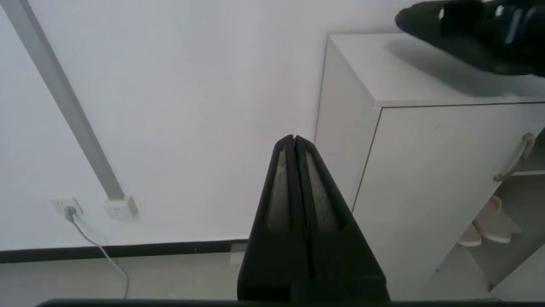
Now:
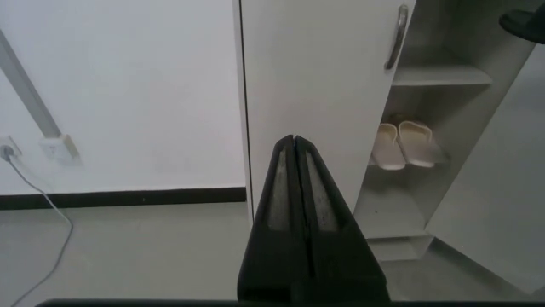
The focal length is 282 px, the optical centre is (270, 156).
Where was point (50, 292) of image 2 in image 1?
out of view
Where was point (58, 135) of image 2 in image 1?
[122, 197]
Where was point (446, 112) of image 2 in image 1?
[519, 185]
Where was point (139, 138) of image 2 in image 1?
[201, 198]
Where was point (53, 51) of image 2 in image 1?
[130, 128]
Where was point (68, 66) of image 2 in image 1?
[142, 139]
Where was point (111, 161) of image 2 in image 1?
[170, 218]
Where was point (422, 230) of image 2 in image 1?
[488, 293]
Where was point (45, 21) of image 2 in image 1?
[127, 103]
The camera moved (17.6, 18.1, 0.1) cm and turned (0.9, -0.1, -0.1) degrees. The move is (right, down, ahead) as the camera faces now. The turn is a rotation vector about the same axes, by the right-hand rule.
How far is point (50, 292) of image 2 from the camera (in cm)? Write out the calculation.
Match in image 1: out of view, so can't triangulate
Depth by eye ≈ 74.3 cm
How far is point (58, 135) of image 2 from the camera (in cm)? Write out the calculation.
Match in image 1: (122, 197)
Lens distortion: small
Without the rotation = (122, 197) rotated by (-0.9, 0.1, 0.1) degrees = (122, 201)
Disparity in y = 201 − 135 = 66 px
Pixels from centre = 201 − 156 = 45 px
Depth = (focal length × move down − pixels from centre × move ahead) / disparity = (282 × 18.1 − 45 × 0.1) / 66 = (5104.2 − 4.5) / 66 = 5099.7 / 66 = 77.3 cm
